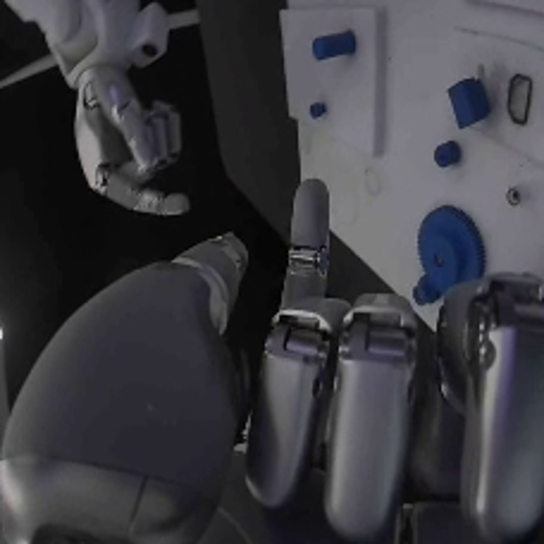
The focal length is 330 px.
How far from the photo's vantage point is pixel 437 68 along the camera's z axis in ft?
0.654

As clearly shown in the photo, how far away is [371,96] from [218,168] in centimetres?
91.8

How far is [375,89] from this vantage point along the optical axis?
0.247m

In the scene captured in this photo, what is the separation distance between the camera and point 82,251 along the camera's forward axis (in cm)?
96.5

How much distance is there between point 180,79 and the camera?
1.026 m

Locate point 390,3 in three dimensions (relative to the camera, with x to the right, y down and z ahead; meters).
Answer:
(0.096, -0.164, 0.212)

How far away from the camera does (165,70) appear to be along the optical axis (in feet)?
3.302

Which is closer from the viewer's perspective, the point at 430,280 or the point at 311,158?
the point at 430,280

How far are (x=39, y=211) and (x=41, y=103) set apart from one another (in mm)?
271

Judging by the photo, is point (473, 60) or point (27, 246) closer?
point (473, 60)

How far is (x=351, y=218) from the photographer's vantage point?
35.9cm

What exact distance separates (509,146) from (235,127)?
508mm

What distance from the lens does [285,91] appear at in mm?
407

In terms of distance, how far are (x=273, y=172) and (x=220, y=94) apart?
0.668ft

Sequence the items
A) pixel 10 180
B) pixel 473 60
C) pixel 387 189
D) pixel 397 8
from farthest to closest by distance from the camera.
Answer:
pixel 10 180 > pixel 387 189 > pixel 397 8 > pixel 473 60

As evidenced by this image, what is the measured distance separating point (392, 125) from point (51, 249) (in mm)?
1035

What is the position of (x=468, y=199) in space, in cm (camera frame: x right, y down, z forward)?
(14.5, -4.1, 21.4)

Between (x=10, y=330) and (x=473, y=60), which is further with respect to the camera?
(x=10, y=330)

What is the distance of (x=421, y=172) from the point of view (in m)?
0.249

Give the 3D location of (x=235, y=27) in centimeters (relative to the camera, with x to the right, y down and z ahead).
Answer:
(-5.2, -31.2, 46.0)

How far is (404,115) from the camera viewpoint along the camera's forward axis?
0.243 metres

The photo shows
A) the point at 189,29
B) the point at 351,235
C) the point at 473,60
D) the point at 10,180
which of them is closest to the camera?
the point at 473,60

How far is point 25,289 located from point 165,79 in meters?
0.748
